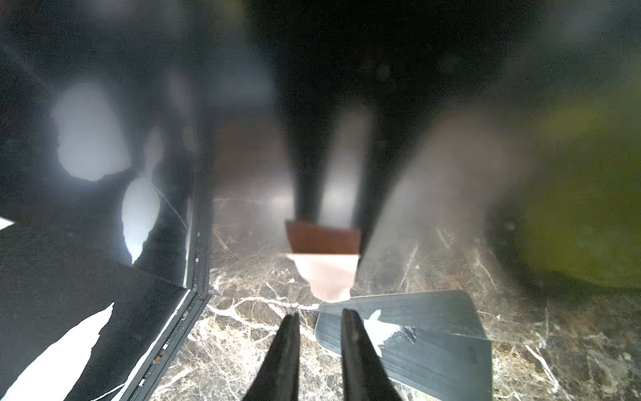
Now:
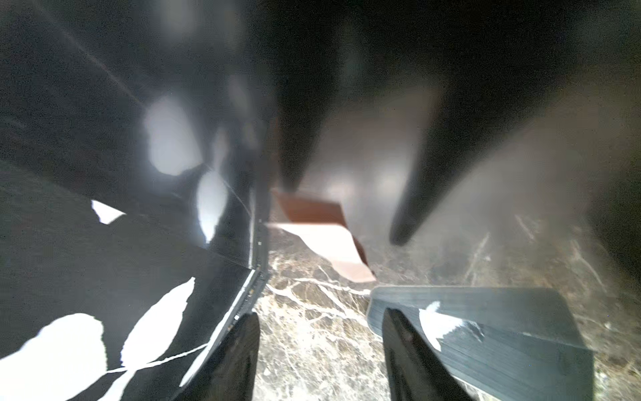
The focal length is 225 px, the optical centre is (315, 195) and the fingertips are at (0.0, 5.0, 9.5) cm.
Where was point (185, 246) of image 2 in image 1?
[102, 265]
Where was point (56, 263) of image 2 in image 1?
out of view
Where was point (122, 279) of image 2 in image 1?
[7, 312]
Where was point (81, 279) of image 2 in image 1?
out of view
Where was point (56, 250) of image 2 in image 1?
out of view
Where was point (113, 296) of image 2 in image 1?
out of view
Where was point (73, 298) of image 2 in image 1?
out of view
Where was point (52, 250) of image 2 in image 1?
out of view
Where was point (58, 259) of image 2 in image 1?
out of view
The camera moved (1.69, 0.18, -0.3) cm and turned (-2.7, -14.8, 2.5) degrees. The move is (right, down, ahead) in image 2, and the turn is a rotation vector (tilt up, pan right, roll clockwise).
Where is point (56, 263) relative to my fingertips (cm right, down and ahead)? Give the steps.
Match in image 1: out of view, so can't triangulate
Depth ≈ 16.5 cm
Right of the camera ≈ -19.0 cm
Down from the camera ≈ 4.7 cm
From the fingertips = (right, down, depth) - fingertips = (-19.0, 4.7, 16.5) - (0.0, 5.0, 9.5) = (-19.0, -0.3, 7.0) cm
Between the fingers? no
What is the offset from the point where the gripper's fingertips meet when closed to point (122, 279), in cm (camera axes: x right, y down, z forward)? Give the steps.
Match in image 1: (7, 312)
Lens distortion: small, but non-square pixels can throw off triangulation
Depth ≈ 21.3 cm
Right of the camera ≈ -18.2 cm
Down from the camera ≈ 7.5 cm
From the fingertips = (right, down, depth) - fingertips = (-18.2, 7.5, 21.3) - (0.0, 5.0, 9.5) = (-18.2, 2.5, 11.8) cm
Between the fingers? no
